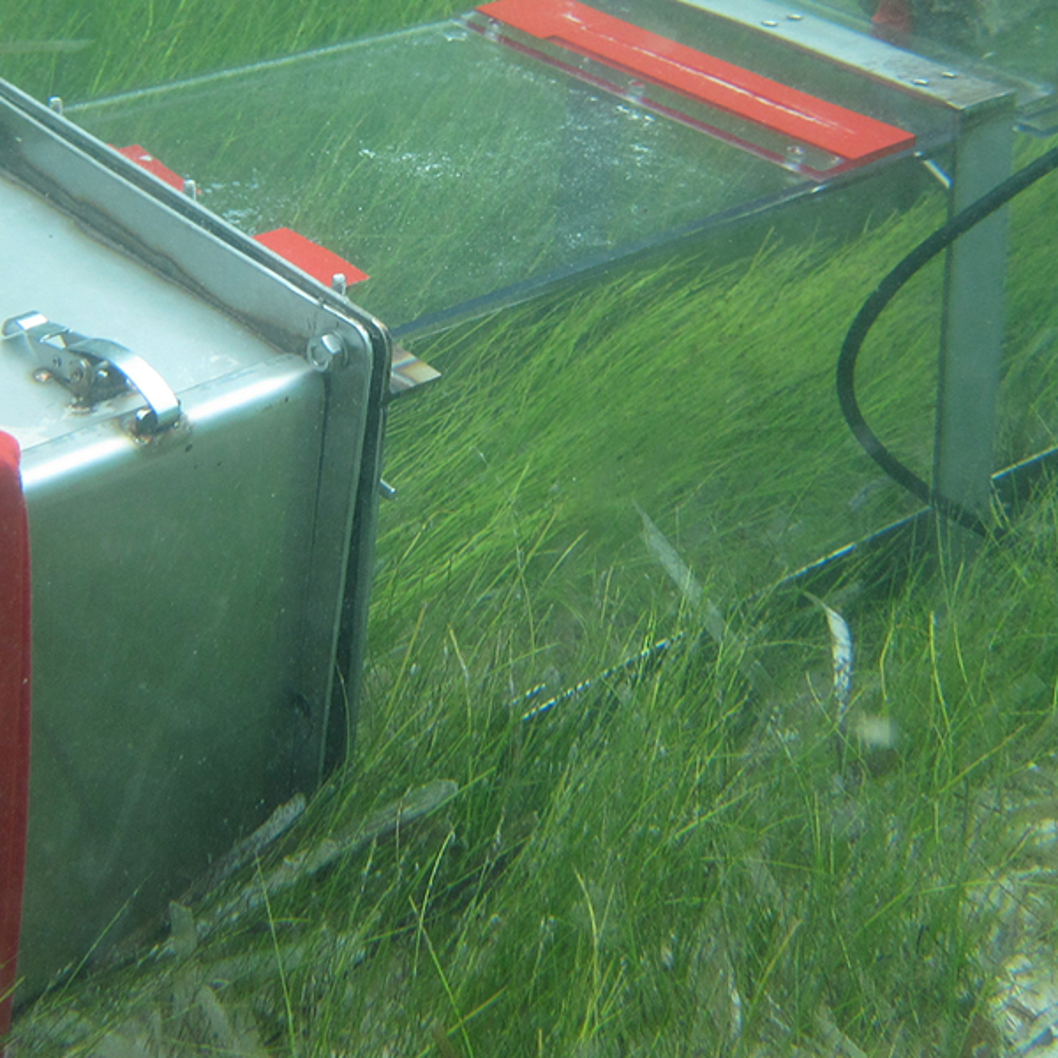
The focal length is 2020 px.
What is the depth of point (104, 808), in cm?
117.5
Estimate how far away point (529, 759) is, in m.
1.511
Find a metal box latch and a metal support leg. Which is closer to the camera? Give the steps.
Metal box latch: pixel (94, 371), depth ≈ 105.9 cm
Metal support leg: pixel (972, 314), depth ≈ 178.4 cm
Depths: 105.9 < 178.4
Closer: metal box latch
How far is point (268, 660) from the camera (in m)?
1.218
